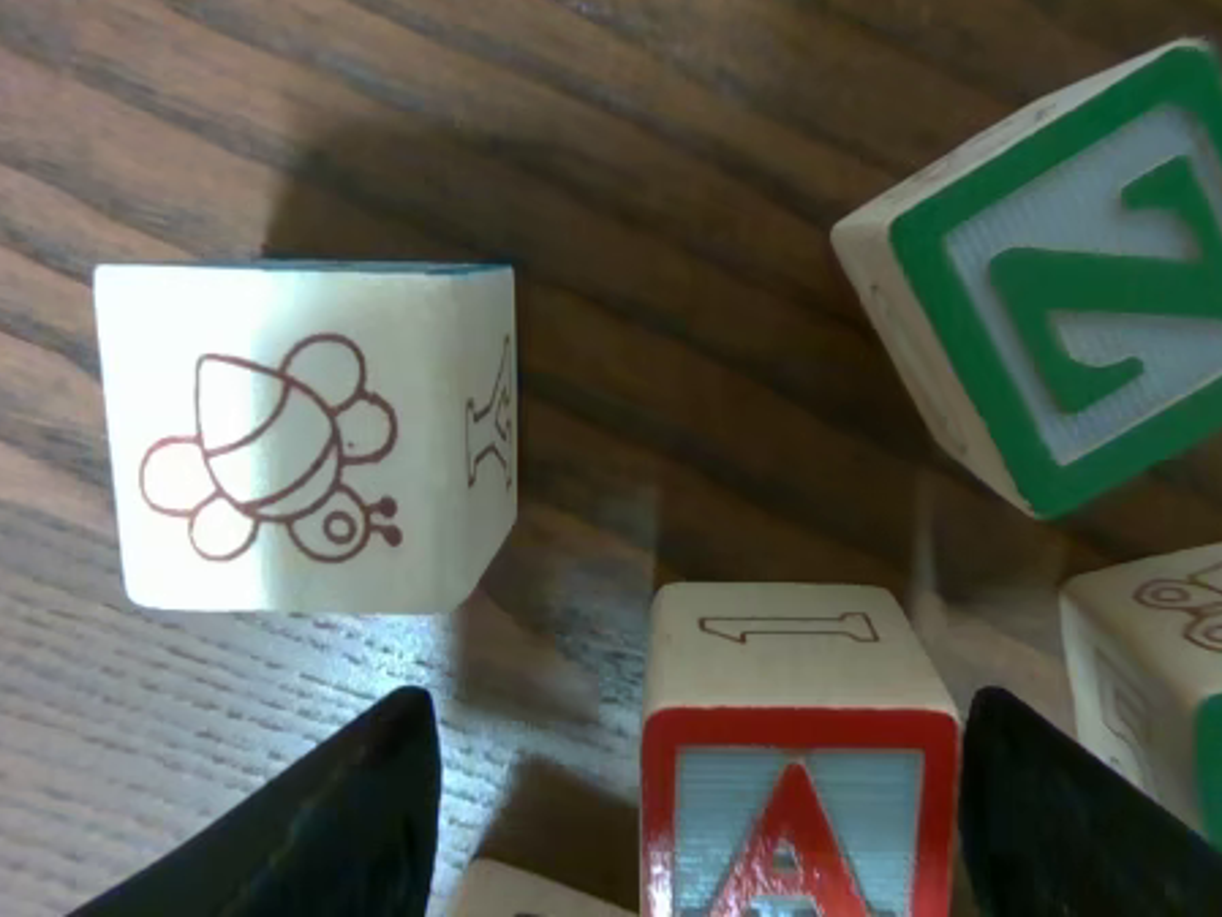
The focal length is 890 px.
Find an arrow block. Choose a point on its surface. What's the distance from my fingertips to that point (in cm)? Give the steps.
Where the fingertips would meet: at (683, 741), depth ≈ 9.5 cm
Arrow block: at (798, 703), depth ≈ 8.0 cm
Forward = object depth − fingertip depth = 8.0 − 9.5 = -1.5 cm
Right of the fingertips ≈ 1.1 cm
Down from the fingertips ≈ -0.9 cm
Straight-line distance = √(forward² + right² + down²) = √((-1.5)² + 1.1² + (-0.9)²) = 2.1 cm
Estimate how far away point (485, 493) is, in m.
0.086
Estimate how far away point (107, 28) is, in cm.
9.6
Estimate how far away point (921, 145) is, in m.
0.099
